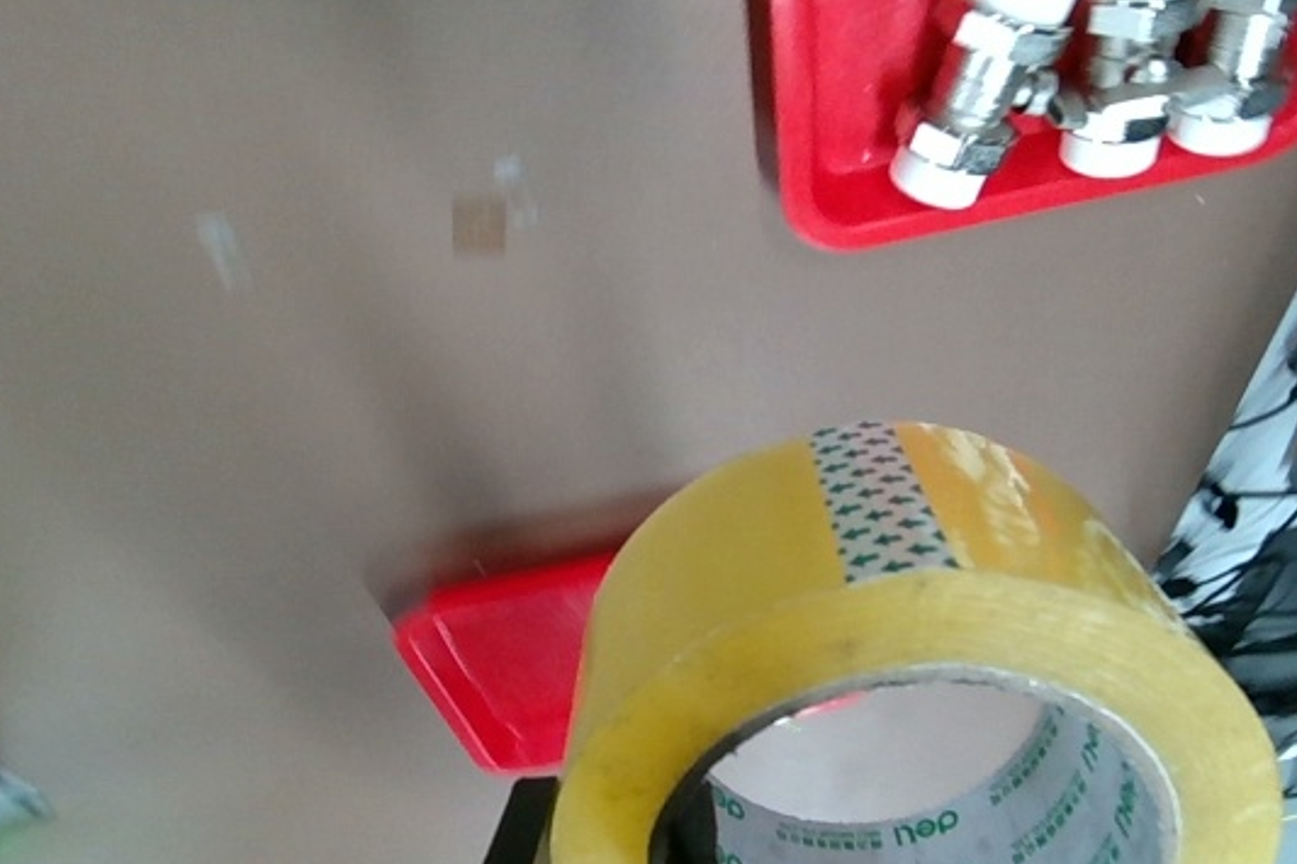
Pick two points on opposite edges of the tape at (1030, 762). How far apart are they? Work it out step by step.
Real size ~ 9.5 cm
Edges: (574, 720), (1260, 731)
Apparent size = sqrt((1260 - 574)**2 + (731 - 720)**2) = 686 px
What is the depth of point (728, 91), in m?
0.403
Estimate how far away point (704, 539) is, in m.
0.141
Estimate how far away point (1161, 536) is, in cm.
74.7
